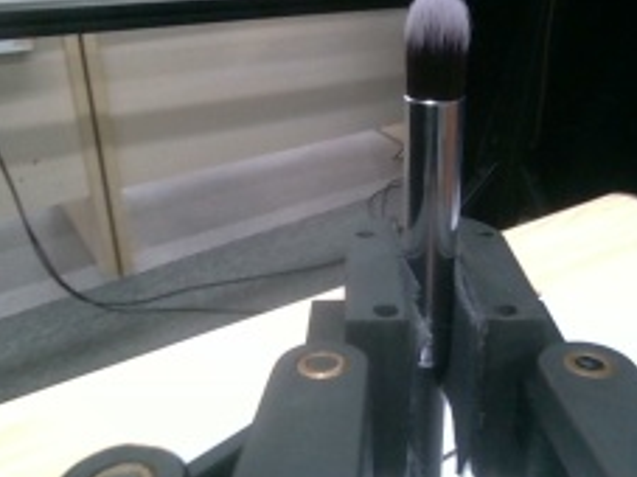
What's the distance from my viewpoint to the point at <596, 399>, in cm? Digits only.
6
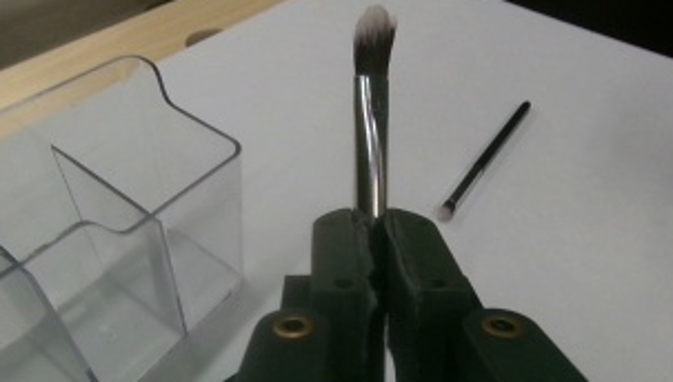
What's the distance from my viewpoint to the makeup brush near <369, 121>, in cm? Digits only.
13
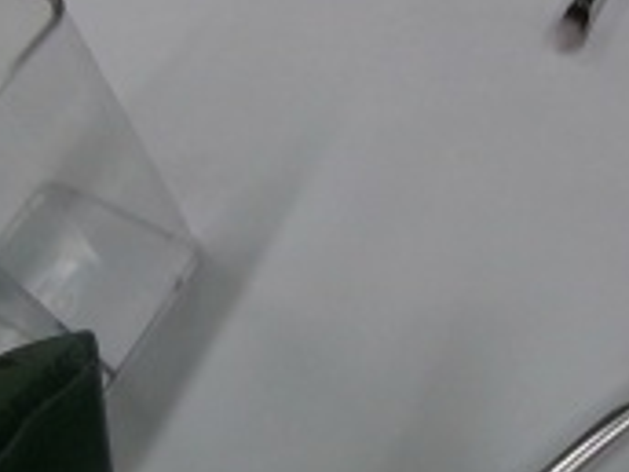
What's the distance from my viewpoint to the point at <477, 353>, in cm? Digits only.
19
